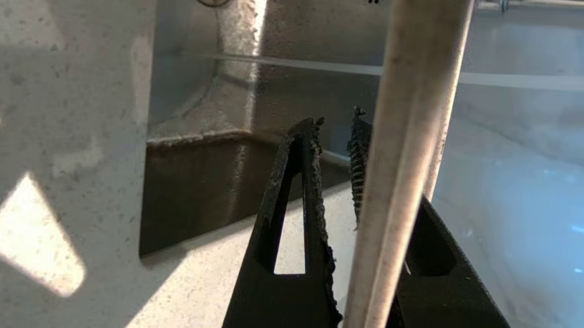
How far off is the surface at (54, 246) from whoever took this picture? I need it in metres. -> 0.231 metres
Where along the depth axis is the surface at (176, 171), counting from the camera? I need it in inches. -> 19.6 inches
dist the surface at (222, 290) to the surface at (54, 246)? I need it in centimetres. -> 16.3 centimetres
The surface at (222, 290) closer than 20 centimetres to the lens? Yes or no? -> No
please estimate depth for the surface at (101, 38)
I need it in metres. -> 0.225 metres
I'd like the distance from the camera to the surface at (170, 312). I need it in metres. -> 0.321 metres
